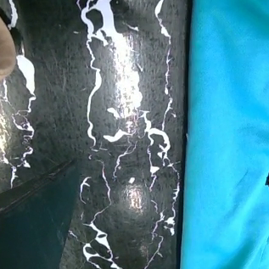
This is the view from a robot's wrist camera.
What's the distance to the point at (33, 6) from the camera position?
0.198 m
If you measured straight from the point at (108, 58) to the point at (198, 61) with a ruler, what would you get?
0.062 m
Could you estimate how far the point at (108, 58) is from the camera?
0.224 m
